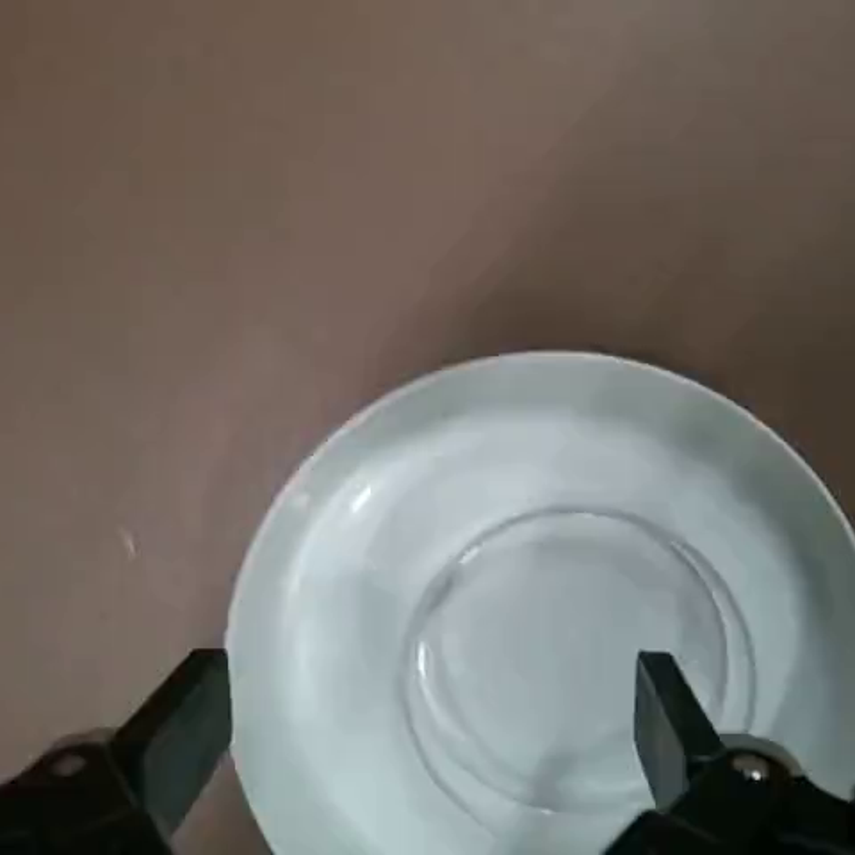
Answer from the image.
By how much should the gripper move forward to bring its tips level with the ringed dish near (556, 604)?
Around 0.046 metres forward.
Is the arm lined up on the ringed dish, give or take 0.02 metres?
no
